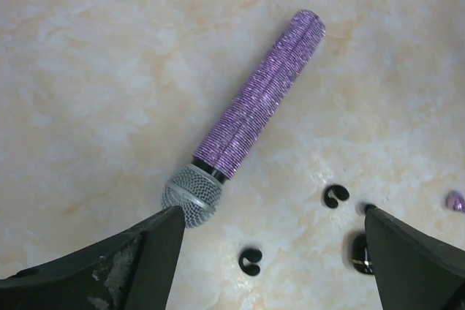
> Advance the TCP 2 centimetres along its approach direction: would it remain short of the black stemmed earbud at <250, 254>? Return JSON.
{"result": true}
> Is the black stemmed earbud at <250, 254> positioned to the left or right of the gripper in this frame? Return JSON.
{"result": "left"}
